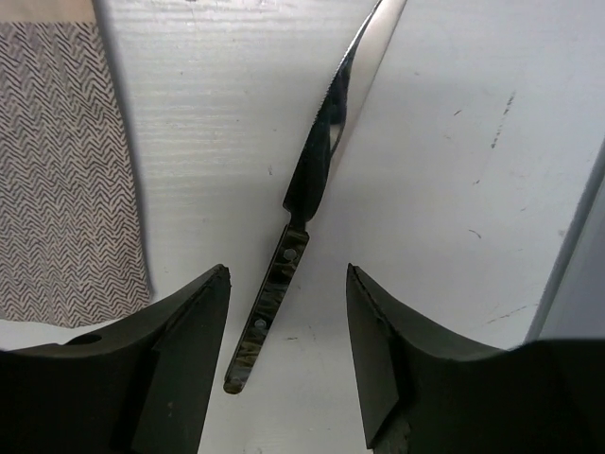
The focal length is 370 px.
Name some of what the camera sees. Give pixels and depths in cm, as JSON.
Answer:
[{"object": "knife", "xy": [302, 189], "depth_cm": 17.2}]

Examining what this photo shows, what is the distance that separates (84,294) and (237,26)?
0.149 metres

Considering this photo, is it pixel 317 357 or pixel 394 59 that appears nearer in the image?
pixel 394 59

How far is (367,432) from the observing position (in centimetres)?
10.2

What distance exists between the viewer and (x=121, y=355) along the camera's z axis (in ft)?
0.201

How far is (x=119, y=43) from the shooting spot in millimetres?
141

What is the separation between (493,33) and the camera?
0.498 ft

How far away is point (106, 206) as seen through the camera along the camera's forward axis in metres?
0.169

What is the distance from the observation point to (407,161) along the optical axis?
0.173 meters

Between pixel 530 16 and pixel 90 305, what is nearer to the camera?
pixel 530 16

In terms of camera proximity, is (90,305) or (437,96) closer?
(437,96)

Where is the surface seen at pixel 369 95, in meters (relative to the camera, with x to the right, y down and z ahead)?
(0.028, -0.059, 0.158)

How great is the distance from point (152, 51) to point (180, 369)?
0.395ft

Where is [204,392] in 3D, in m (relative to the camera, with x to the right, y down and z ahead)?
(-0.030, 0.048, 0.112)

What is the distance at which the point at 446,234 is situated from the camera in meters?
0.193

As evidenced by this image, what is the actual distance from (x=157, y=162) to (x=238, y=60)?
0.185 feet

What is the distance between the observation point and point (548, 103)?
16.7cm

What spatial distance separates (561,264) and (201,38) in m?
0.220
